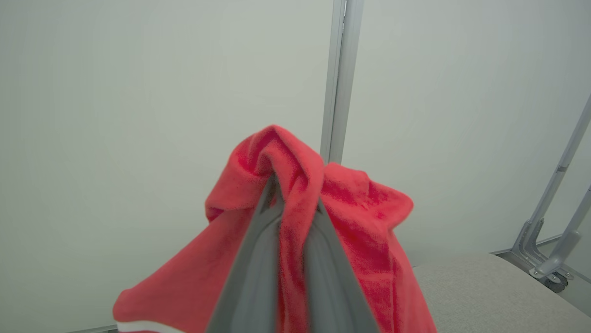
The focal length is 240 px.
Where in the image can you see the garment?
(369,212)

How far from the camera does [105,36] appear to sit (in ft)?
1.181

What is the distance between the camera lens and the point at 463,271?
0.590m

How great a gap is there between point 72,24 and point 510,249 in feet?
4.946

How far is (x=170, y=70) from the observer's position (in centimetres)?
40.7

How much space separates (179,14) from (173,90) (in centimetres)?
12.4

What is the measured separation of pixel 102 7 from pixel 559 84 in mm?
1108

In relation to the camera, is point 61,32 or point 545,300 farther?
point 545,300

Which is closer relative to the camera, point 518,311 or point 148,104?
point 148,104

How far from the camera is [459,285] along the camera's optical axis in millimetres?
547

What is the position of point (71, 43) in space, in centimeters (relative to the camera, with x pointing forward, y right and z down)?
(35.0, -35.0, -19.2)

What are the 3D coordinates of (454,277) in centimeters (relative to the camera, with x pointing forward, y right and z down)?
(56.8, 38.5, 27.0)

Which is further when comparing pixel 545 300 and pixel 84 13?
pixel 545 300

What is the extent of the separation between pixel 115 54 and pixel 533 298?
3.153ft

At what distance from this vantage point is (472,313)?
47.2 cm

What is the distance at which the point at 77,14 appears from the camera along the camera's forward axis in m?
0.337

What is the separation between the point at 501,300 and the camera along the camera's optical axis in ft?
1.637

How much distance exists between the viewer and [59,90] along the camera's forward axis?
1.207 feet
